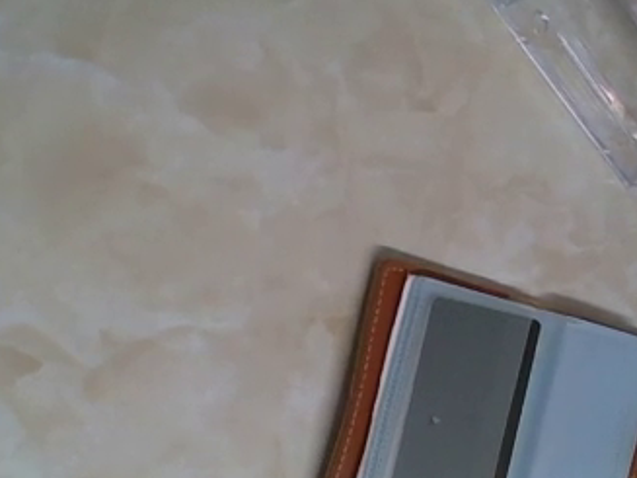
the point at [65, 295] depth value	19.7 centimetres
the point at [289, 344] depth (from camera)	23.1 centimetres
depth of the point at [211, 205]	21.5 centimetres
the point at [80, 182] camera depth	19.7 centimetres
the point at [289, 344] → the point at [480, 125] length	10.0 centimetres
depth to the point at [271, 412]	23.0 centimetres
Distance (the point at [271, 412], the point at [80, 182])	8.8 centimetres
the point at [347, 276] distance to camera	24.1 centimetres
